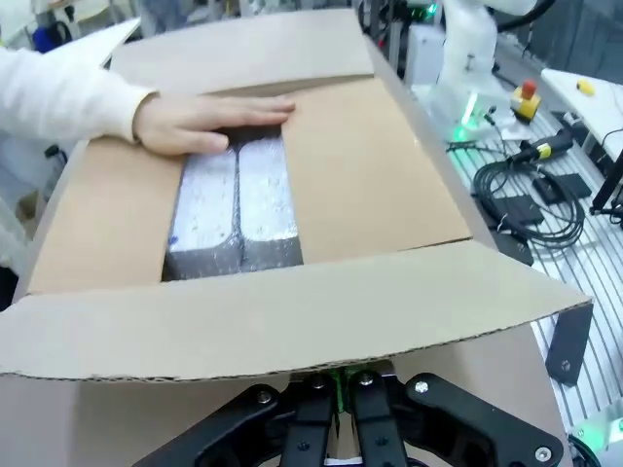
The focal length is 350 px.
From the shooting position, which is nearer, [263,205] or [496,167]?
[263,205]

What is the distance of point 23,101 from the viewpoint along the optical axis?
281 mm

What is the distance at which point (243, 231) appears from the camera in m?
0.29

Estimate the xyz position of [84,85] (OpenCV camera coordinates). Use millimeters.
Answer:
(-242, -164, 299)

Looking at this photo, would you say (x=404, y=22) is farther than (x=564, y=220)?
Yes

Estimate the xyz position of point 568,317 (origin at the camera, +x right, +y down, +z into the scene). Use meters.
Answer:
(0.395, 0.122, 0.431)

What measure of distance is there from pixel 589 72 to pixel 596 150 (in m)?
2.56

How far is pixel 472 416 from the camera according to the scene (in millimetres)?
81

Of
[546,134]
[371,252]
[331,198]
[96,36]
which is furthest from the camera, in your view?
[96,36]

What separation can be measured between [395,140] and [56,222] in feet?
1.06

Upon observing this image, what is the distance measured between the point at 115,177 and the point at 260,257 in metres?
0.17

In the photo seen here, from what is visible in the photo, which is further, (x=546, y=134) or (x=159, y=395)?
(x=546, y=134)

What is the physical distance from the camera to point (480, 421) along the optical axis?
7.9 centimetres

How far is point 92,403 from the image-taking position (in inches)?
10.42

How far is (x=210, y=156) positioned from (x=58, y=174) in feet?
4.28

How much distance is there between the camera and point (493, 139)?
694mm

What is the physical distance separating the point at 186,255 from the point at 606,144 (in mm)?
899

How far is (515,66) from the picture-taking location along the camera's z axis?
266.9 cm

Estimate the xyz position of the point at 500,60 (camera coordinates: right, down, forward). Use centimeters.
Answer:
(180.4, -168.1, 270.9)

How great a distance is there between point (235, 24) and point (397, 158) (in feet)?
0.92

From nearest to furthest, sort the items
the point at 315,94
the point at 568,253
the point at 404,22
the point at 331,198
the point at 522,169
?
1. the point at 331,198
2. the point at 315,94
3. the point at 568,253
4. the point at 522,169
5. the point at 404,22

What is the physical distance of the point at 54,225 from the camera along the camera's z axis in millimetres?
266

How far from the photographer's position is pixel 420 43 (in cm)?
181.0
